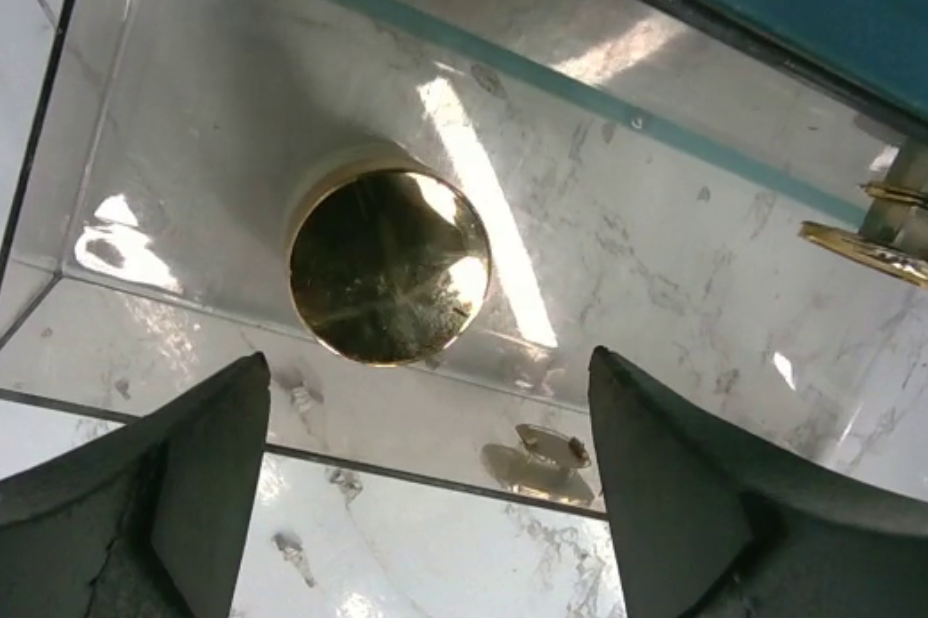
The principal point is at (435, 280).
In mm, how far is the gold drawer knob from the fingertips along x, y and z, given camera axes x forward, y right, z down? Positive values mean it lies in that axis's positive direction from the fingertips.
(-20, 90, -29)
